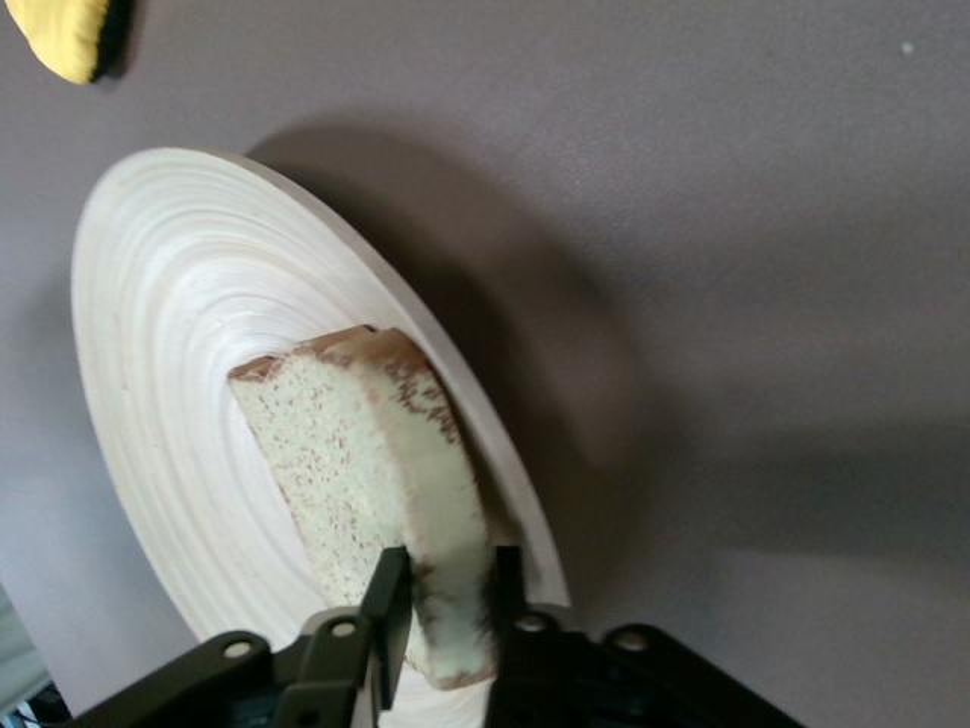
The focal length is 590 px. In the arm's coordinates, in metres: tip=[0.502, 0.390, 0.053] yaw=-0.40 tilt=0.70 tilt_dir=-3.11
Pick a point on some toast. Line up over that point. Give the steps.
Toast: at (364, 472)
Going straight down, the gripper lands at: (449, 580)
Offset right in the picture ~ -0.023 m
Offset up in the picture ~ 0.031 m
Picture right, in the arm's axes = (cos(yaw), sin(yaw)) = (cos(-0.40), sin(-0.40)) = (0.921, -0.389)
Picture up, in the arm's axes = (-sin(yaw), cos(yaw)) = (0.389, 0.921)
Move = offset right * picture right + offset up * picture up = -0.023 * (0.921, -0.389) + 0.031 * (0.389, 0.921) = (-0.009, 0.037) m
Goal = tip + move = (0.502, 0.390) + (-0.009, 0.037) = (0.493, 0.427) m
Length of the move = sqrt((-0.009)**2 + 0.037**2) = 0.038 m
Lined up already (within 0.02 m)? 0.038 >= 0.02, so no
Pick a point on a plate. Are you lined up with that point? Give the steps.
Plate: at (167, 349)
Going straight down, the gripper lands at: (449, 580)
Offset right in the picture ~ -0.193 m
Offset up in the picture ~ 0.022 m
Picture right, in the arm's axes = (cos(yaw), sin(yaw)) = (cos(-0.40), sin(-0.40)) = (0.921, -0.389)
Picture up, in the arm's axes = (-sin(yaw), cos(yaw)) = (0.389, 0.921)
Move = offset right * picture right + offset up * picture up = -0.193 * (0.921, -0.389) + 0.022 * (0.389, 0.921) = (-0.169, 0.095) m
Goal = tip + move = (0.502, 0.390) + (-0.169, 0.095) = (0.333, 0.485) m
Length of the move = sqrt((-0.169)**2 + 0.095**2) = 0.194 m
Lined up (within 0.02 m)? 0.194 >= 0.02, so no
